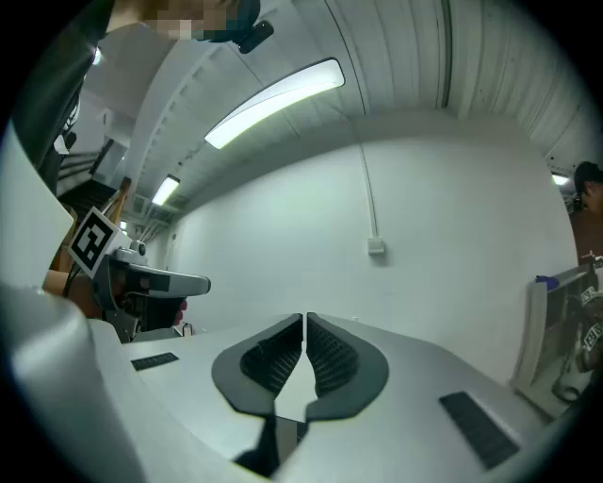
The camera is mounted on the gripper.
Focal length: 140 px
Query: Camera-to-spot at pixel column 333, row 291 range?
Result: about 2.8 ft
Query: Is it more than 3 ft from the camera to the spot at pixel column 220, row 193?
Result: yes
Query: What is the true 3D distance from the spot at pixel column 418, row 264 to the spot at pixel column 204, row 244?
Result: about 7.3 ft
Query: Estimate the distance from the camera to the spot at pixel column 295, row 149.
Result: about 4.4 ft
